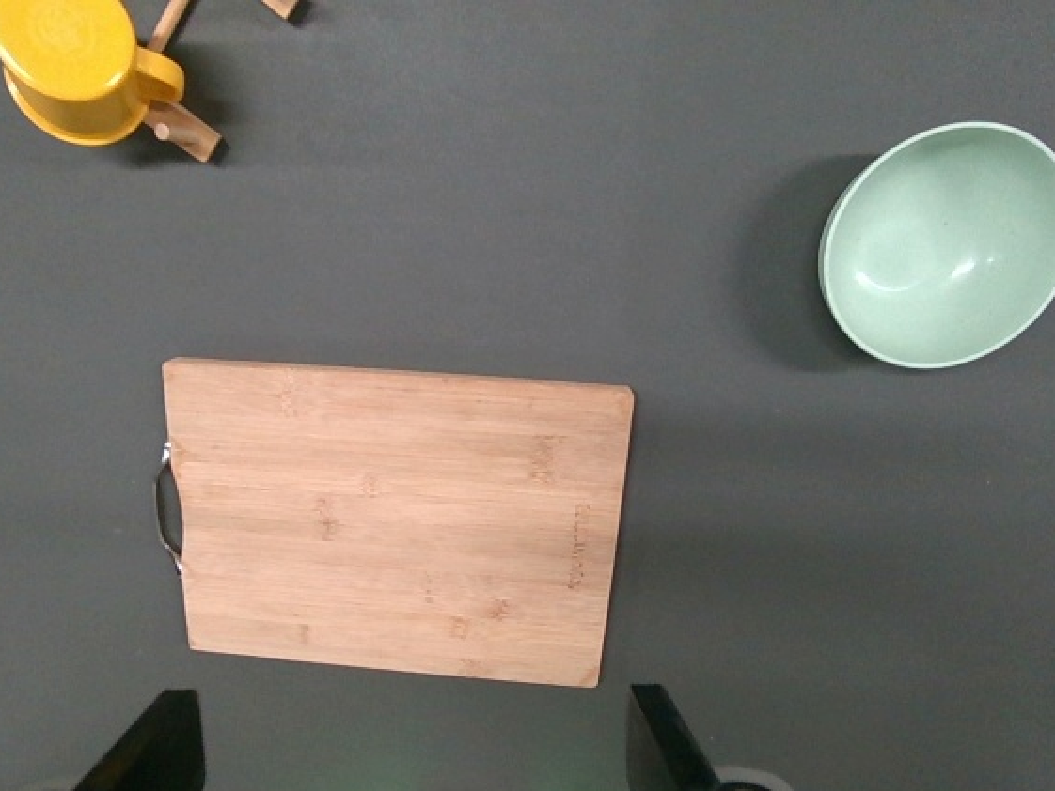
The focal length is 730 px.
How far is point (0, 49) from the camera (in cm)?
35.9
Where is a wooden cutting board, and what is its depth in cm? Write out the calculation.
Location: (392, 521)
Edge pixels: (183, 507), (616, 537)
Span in the image = √((616 − 183)² + (537 − 507)²) = 434 px
Physical span ≈ 32.3 cm
Distance = focal length × physical span ÷ span in the image = 730 × 32.3 ÷ 434 = 54.3 cm
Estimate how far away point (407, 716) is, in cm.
59.9
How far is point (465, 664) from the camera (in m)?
0.570
